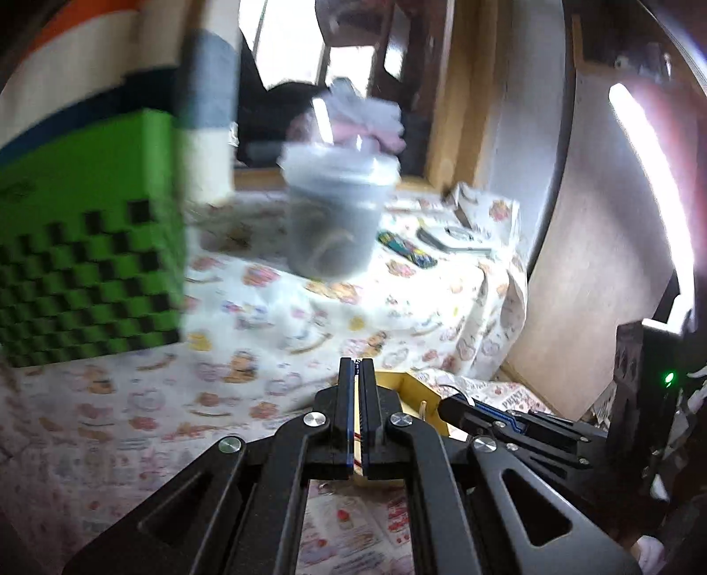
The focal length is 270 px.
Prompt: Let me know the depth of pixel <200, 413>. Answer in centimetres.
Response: 20.9cm

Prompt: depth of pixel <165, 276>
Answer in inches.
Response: 4.6in

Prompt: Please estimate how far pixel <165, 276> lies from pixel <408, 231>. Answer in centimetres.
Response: 28.7cm

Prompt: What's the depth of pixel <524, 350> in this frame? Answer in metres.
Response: 0.356m

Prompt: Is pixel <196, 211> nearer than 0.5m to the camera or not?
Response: Yes

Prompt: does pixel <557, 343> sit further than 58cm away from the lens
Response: No

